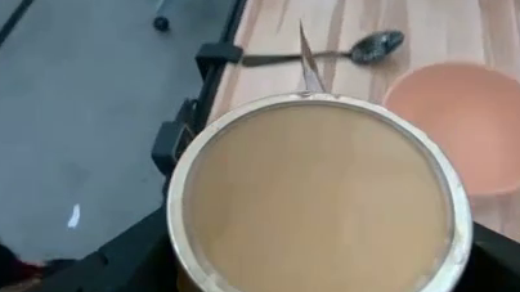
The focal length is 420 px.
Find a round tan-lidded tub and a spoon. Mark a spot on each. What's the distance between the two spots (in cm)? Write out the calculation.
Round tan-lidded tub: pixel (322, 221), depth ~ 8.2 cm
Spoon: pixel (381, 43), depth ~ 50.8 cm
Offset across the image ~ 19.0 cm
Depth offset = 50.8 - 8.2 = 42.6 cm
Straight-line distance = sqrt(offset across the image**2 + depth offset**2) = sqrt(19.0**2 + 42.6**2) = 46.6 cm
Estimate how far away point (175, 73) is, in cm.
172.5
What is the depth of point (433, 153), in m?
0.090
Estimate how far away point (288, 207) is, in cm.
8.5
